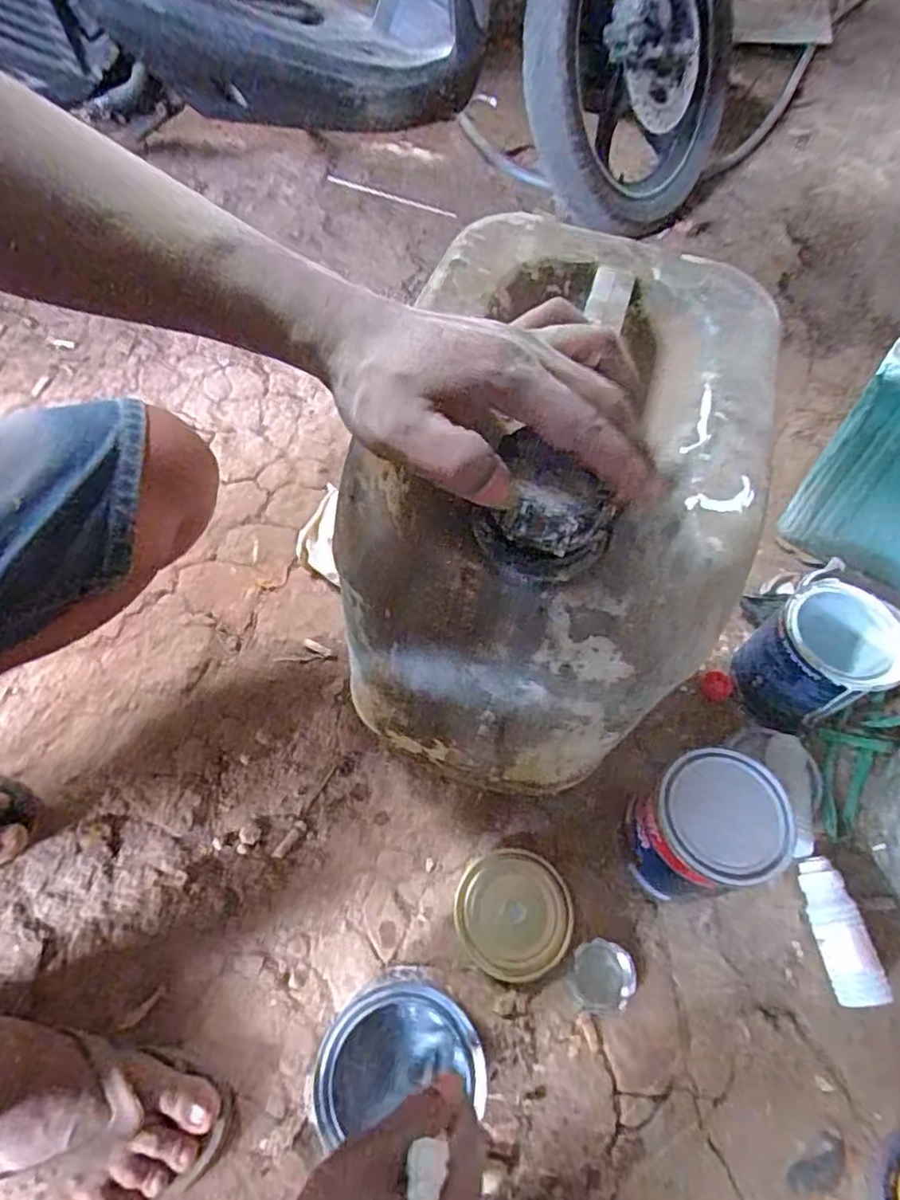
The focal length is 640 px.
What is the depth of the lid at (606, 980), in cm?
54.5
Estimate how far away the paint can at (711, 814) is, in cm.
54.8
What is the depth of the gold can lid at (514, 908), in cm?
56.4
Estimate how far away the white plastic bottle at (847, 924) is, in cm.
56.8
